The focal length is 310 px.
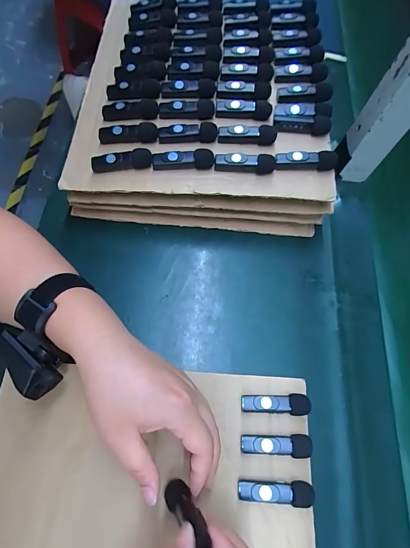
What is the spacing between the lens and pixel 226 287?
36.0 centimetres

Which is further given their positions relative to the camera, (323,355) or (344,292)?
(344,292)

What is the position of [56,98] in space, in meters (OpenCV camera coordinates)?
(-0.659, -0.780, 1.379)

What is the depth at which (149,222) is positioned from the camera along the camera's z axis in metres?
0.382

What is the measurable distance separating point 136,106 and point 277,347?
315 mm

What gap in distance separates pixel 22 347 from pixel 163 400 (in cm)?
14.4

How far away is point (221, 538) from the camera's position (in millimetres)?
201

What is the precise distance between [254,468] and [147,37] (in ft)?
1.709

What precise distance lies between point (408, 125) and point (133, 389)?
1.215 feet

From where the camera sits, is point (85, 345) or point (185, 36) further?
point (185, 36)

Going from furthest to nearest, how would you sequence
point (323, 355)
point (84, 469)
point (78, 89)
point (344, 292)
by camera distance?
point (78, 89), point (344, 292), point (323, 355), point (84, 469)

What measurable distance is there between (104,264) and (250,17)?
381 millimetres

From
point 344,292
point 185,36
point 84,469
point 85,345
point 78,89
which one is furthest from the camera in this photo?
point 78,89

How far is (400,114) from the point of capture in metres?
0.314

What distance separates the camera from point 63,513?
0.885 ft

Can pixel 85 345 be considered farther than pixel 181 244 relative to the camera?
No

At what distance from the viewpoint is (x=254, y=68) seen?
0.376 meters

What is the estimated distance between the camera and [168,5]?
0.431 m

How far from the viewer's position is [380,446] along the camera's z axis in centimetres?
30.2

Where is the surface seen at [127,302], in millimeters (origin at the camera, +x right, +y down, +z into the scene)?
(-84, 31, 339)

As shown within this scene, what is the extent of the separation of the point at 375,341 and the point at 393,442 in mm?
99

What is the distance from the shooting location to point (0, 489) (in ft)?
0.880

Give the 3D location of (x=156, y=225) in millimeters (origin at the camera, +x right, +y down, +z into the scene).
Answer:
(-59, -59, 383)
